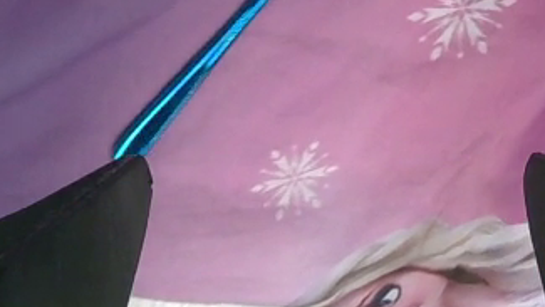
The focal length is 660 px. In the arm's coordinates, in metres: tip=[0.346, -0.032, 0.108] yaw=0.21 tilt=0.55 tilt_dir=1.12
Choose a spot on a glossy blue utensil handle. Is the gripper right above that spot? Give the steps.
Glossy blue utensil handle: pixel (145, 130)
Going straight down, the gripper lands at: (243, 35)
Offset right in the image ≈ -0.037 m
Offset up in the image ≈ -0.031 m
Image right, in the arm's axes = (cos(yaw), sin(yaw)) = (cos(0.21), sin(0.21)) = (0.978, 0.208)
Image up, in the arm's axes = (-sin(yaw), cos(yaw)) = (-0.208, 0.978)
Move = offset right × image right + offset up × image up = -0.037 × (0.978, 0.208) + (-0.031) × (-0.208, 0.978) = (-0.030, -0.038) m
Target = tip + move = (0.346, -0.032) + (-0.030, -0.038) = (0.316, -0.070) m
Length of the move = √((-0.030)² + (-0.038)²) = 0.048 m
Lined up (within 0.02 m)? 0.048 ≥ 0.02, so no
